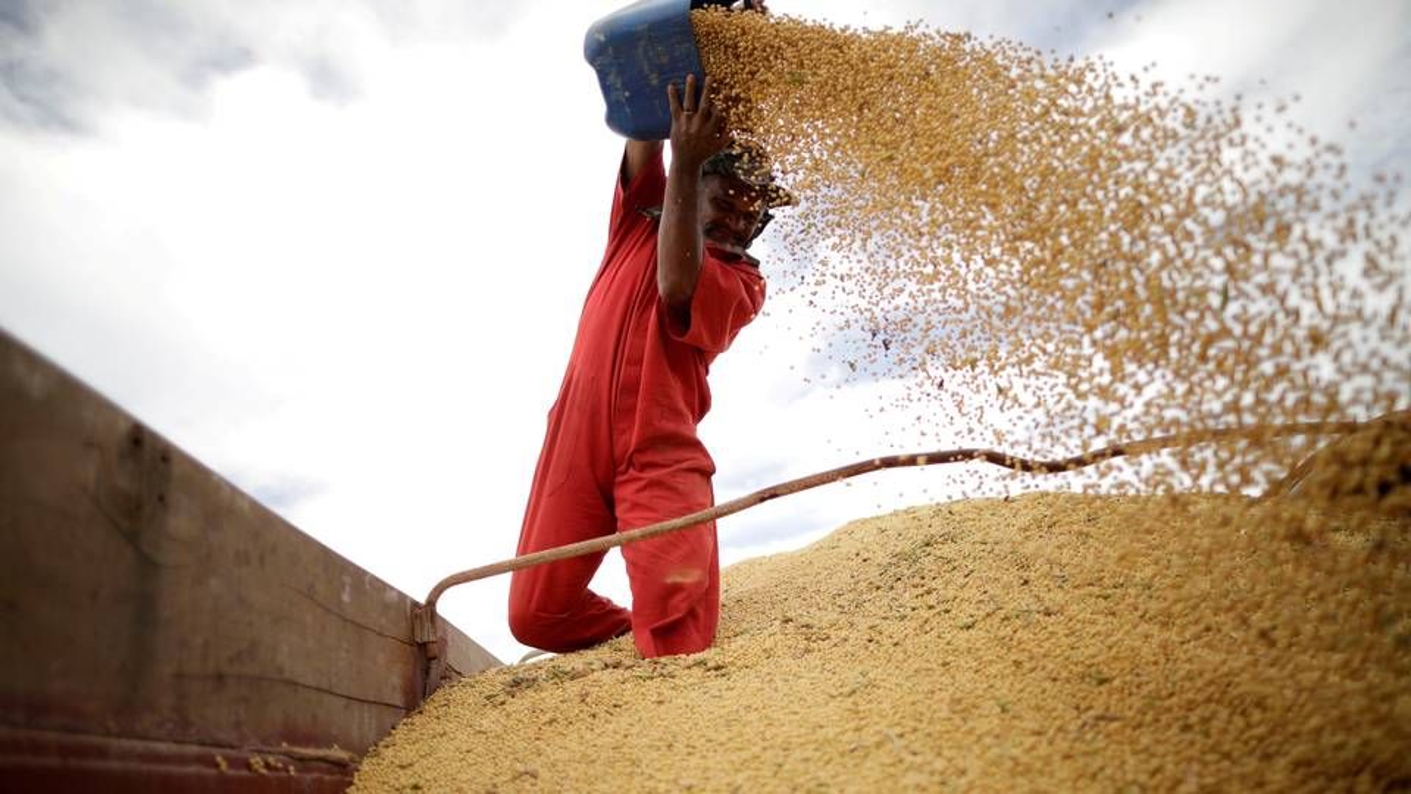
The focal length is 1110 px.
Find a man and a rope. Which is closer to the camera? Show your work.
Man: pixel (647, 394), depth: about 271.9 cm
Rope: pixel (881, 465), depth: about 215.3 cm
Depths: 215.3 < 271.9
Closer: rope
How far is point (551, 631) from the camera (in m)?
2.868
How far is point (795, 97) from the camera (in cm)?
239.4
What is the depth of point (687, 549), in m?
2.594
